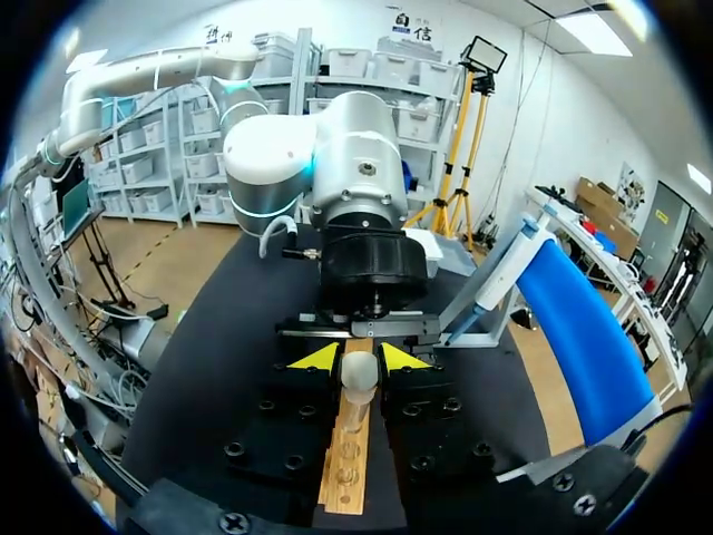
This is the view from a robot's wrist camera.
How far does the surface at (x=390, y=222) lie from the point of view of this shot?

I'd say 20.7 cm.

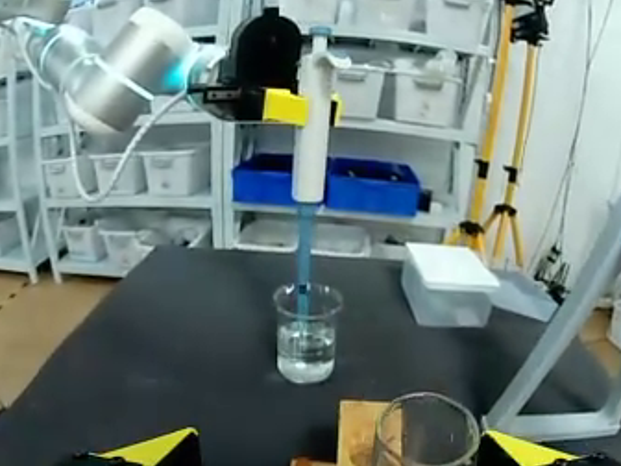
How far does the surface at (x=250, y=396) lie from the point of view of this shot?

I'd say 34.4 cm.

